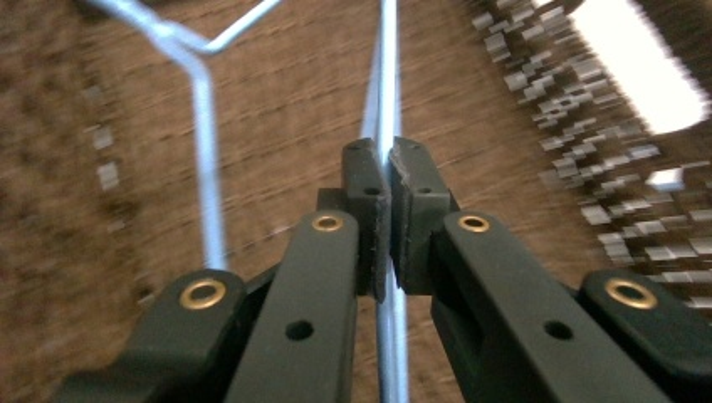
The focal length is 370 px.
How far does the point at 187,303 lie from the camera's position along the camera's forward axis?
60 mm

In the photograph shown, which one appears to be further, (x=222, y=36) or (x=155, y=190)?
(x=222, y=36)

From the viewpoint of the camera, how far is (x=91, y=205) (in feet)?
0.521

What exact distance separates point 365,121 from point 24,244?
0.549ft

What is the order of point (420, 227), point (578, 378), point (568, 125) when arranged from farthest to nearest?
point (568, 125) > point (420, 227) > point (578, 378)

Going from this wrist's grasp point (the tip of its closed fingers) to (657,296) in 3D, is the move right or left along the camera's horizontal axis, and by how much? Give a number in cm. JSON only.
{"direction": "right", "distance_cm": 4.6}

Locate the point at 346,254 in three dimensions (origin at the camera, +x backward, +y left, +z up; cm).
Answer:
(-7.0, 0.2, -1.0)

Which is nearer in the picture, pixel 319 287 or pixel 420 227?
pixel 319 287

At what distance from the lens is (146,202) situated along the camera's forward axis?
191 mm

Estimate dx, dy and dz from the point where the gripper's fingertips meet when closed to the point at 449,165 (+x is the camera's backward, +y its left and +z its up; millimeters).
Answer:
(-113, -52, 17)

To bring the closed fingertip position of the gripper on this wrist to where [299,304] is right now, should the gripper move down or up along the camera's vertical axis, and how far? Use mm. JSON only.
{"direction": "down", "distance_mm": 21}

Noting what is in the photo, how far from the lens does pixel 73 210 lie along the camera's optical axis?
0.463 feet

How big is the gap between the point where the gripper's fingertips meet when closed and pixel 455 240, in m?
0.039

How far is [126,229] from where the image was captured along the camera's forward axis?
184 millimetres

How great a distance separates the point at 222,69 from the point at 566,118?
0.678ft

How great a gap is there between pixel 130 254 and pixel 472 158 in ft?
0.645

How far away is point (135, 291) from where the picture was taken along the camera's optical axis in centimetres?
17.3

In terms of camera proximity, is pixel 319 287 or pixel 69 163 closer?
pixel 319 287

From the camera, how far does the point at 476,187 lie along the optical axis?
0.218 meters

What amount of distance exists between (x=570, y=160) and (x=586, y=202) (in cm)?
2.7

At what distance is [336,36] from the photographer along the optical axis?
0.239 meters

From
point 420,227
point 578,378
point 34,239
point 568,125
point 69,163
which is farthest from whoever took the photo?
point 568,125

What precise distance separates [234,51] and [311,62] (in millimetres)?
48

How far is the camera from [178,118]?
0.208 meters

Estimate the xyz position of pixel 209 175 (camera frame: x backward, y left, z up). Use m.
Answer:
(-0.200, 0.081, 0.014)

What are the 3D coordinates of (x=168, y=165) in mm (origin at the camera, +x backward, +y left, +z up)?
(-199, 102, 20)

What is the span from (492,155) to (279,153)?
0.130 meters
